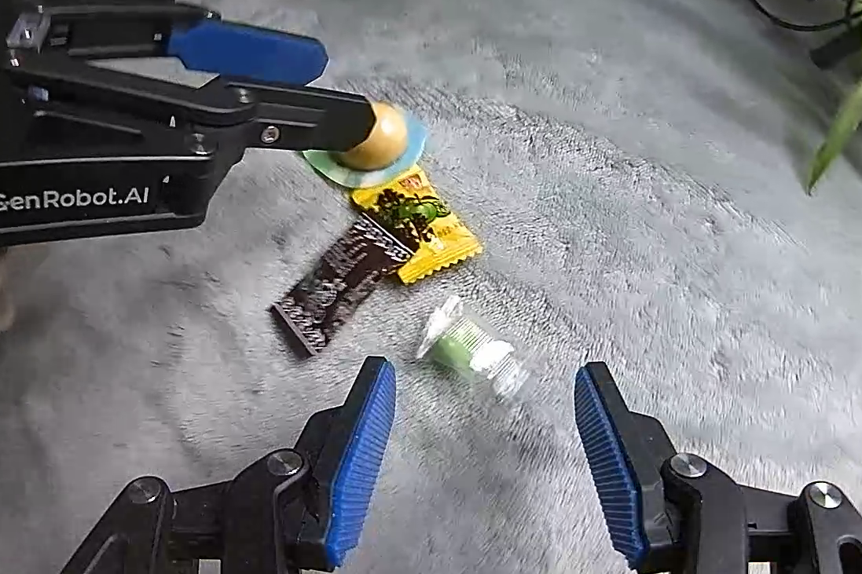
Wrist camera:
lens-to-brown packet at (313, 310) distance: 15.4 cm
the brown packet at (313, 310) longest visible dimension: 4.8 cm
